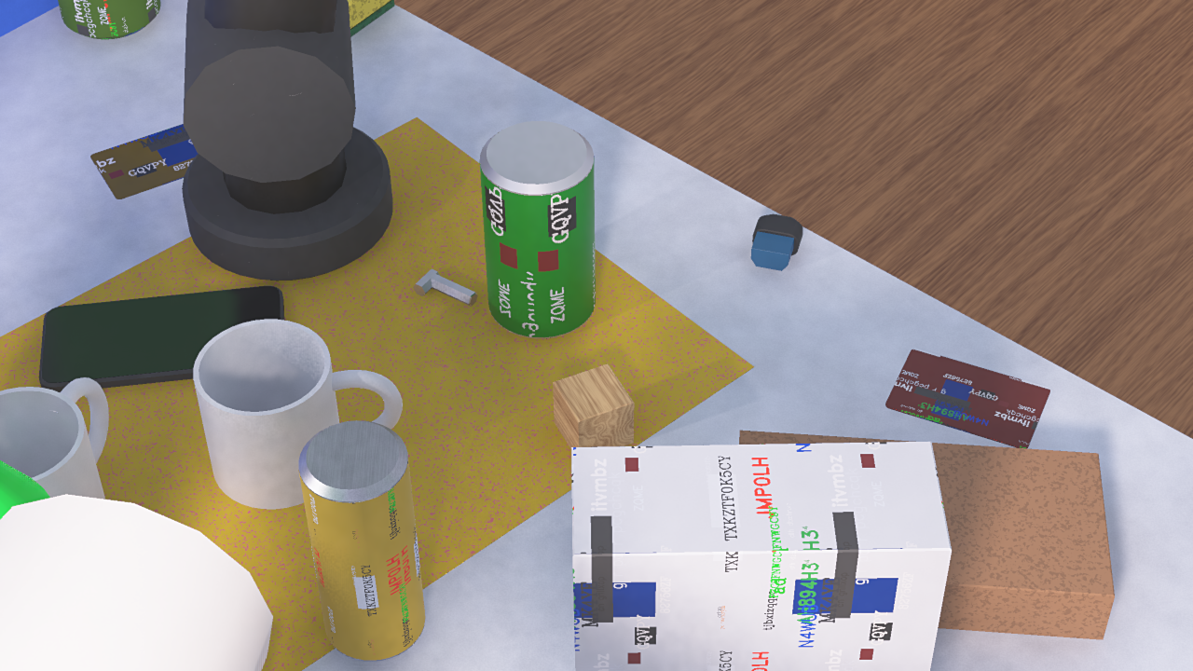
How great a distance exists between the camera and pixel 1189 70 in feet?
8.06

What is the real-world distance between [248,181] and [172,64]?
0.23m

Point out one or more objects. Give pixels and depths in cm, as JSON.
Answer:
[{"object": "phone", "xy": [144, 335], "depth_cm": 120.9}]

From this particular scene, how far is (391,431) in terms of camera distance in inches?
38.59

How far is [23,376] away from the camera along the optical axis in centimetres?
119.6

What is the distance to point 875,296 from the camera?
1.24 m

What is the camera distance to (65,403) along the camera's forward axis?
3.470 feet

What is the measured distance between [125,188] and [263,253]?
14.3 cm

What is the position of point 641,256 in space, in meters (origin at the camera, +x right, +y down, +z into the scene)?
(0.029, -0.050, 1.269)

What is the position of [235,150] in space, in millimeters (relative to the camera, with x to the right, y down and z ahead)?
(-215, -110, 1189)

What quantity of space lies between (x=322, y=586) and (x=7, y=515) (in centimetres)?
44.1

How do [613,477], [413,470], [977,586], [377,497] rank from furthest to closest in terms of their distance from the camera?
1. [413,470]
2. [977,586]
3. [377,497]
4. [613,477]

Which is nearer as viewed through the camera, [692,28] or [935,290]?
[935,290]

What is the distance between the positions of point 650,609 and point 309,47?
0.45 metres

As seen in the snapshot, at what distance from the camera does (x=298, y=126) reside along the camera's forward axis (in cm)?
118.2

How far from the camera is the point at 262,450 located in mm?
1086

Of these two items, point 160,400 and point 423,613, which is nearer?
point 423,613

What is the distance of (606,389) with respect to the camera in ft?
3.73
